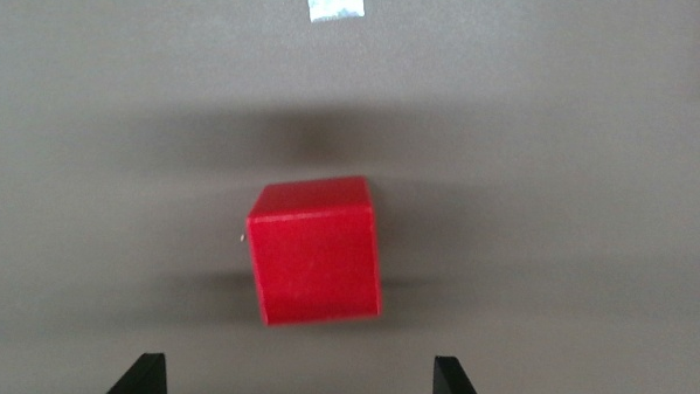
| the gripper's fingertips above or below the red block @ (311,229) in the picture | Below. |
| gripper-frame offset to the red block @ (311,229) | Right: 3 millimeters, up: 47 millimeters and forward: 16 millimeters. |
